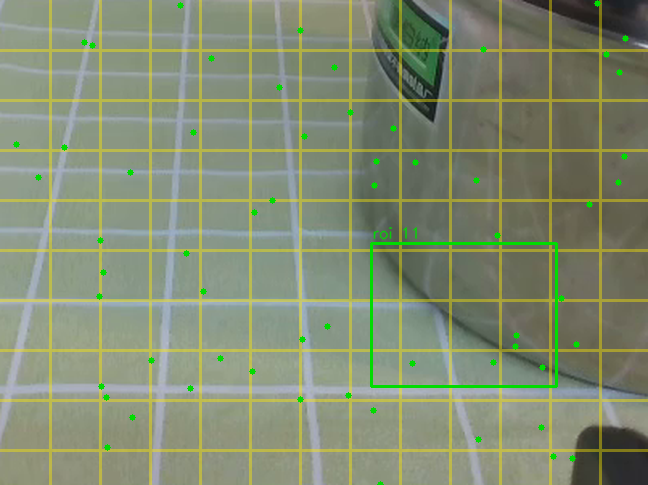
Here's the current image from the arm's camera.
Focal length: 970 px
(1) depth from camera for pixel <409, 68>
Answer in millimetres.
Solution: I'd say 337 mm.
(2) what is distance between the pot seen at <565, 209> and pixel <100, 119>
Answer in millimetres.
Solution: That's roughly 258 mm.
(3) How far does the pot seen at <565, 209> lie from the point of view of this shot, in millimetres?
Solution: Close to 306 mm.
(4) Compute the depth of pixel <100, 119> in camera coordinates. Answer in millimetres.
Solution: About 477 mm.
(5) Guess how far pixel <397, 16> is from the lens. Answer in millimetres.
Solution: That's 331 mm.
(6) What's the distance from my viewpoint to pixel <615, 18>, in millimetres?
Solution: Maybe 264 mm.
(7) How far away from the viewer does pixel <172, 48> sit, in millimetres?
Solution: 538 mm from the camera.
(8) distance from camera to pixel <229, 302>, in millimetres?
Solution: Pixel <229, 302> sits about 379 mm away.
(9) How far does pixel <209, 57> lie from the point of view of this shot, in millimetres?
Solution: The camera is 534 mm from pixel <209, 57>.
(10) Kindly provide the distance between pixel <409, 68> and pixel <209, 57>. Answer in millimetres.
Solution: I'd say 222 mm.
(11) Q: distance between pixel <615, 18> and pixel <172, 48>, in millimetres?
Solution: 322 mm or so.
